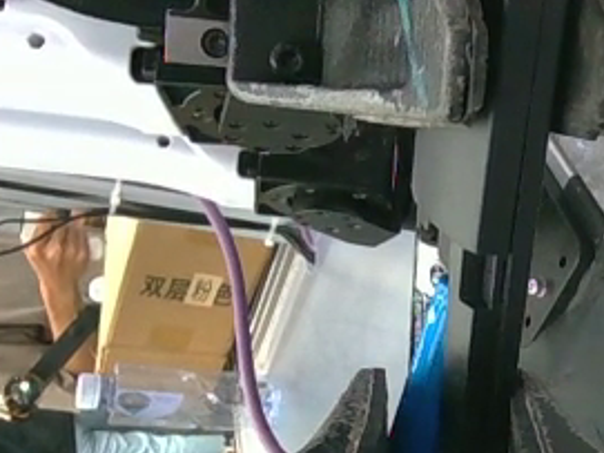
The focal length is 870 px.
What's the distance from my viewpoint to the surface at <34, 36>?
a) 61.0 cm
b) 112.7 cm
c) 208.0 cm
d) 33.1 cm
d)
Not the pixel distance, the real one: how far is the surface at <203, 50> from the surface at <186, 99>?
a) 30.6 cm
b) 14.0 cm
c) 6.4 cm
b)
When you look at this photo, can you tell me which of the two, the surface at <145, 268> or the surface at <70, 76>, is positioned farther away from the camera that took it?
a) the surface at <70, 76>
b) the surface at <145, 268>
b)
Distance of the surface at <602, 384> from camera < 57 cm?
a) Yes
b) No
a)
